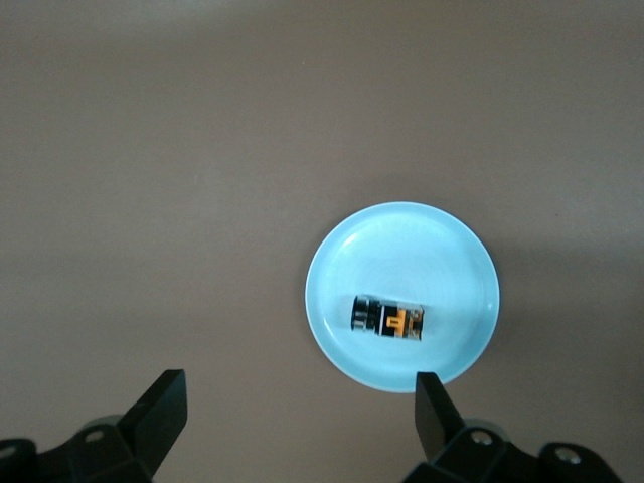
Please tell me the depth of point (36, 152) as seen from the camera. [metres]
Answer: Point (36, 152) has a depth from the camera of 0.440 m.
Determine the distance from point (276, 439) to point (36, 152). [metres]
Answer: In the real scene, point (276, 439) and point (36, 152) are separated by 0.418 m, point to point.
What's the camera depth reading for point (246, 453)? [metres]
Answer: The camera depth at point (246, 453) is 0.420 m.
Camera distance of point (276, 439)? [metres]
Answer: In this image, the depth of point (276, 439) is roughly 0.415 m.
